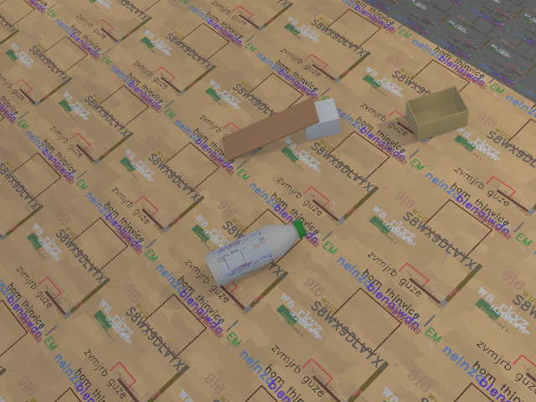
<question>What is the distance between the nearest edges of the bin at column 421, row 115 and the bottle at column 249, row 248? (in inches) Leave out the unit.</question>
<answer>10.3</answer>
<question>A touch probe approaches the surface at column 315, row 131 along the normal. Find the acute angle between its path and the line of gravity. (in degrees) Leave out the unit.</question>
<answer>90</answer>
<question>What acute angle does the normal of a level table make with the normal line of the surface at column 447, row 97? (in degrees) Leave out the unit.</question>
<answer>90</answer>
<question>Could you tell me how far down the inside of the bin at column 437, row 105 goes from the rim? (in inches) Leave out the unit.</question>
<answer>1.7</answer>
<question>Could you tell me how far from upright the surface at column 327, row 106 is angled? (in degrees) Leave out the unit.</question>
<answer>90</answer>
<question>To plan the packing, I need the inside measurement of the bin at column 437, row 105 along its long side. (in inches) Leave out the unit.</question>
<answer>3.4</answer>
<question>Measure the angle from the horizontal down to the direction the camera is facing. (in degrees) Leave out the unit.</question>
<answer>58</answer>
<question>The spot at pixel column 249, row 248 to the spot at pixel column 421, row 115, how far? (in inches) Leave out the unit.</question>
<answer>16.0</answer>
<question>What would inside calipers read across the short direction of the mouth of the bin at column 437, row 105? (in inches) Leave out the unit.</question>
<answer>2.1</answer>
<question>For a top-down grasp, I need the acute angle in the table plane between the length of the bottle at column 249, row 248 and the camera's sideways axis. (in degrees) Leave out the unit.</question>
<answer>24</answer>
